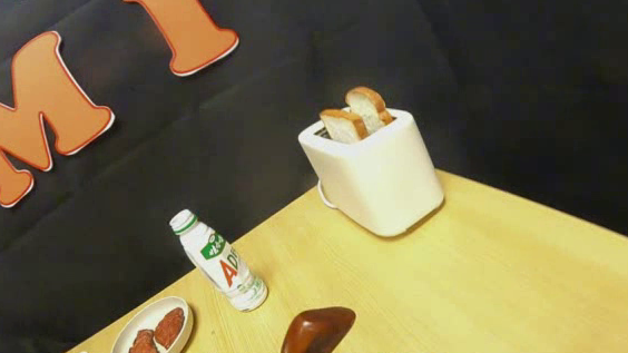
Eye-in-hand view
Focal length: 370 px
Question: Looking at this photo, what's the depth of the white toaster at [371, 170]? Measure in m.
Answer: It's about 0.422 m away.

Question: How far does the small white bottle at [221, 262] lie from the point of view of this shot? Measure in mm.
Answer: 459 mm, roughly.

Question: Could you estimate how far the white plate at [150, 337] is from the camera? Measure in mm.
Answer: The white plate at [150, 337] sits about 525 mm away.

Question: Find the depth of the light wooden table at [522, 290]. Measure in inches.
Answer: It's 11.5 in away.

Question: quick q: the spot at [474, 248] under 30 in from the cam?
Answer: Yes

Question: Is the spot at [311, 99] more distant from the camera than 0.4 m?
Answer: Yes

